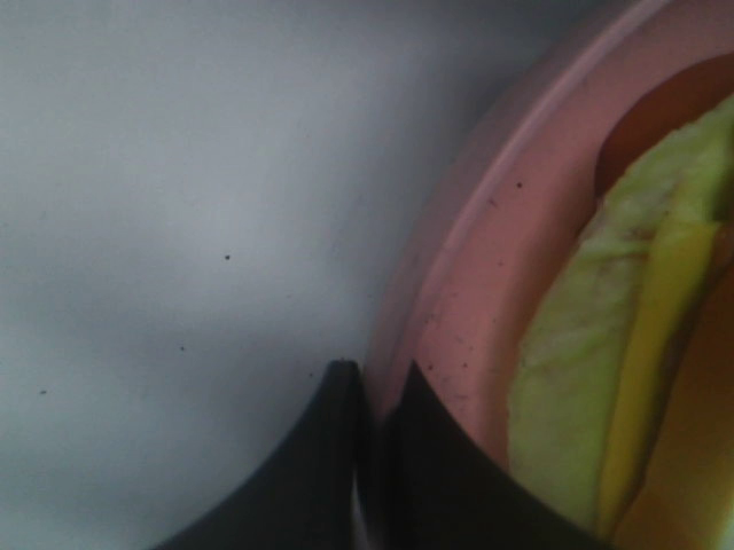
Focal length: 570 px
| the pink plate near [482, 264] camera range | 112 millimetres. |
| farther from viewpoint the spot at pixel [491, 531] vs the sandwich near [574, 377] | The sandwich near [574, 377]. |
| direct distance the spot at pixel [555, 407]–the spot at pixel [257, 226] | 120 millimetres. |
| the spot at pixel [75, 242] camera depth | 179 millimetres. |
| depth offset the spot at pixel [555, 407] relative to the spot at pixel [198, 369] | -87 millimetres. |
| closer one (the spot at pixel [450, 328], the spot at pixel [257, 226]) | The spot at pixel [450, 328]. |
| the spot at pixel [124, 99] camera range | 174 millimetres. |
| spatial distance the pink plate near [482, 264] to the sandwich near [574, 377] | 31 millimetres. |
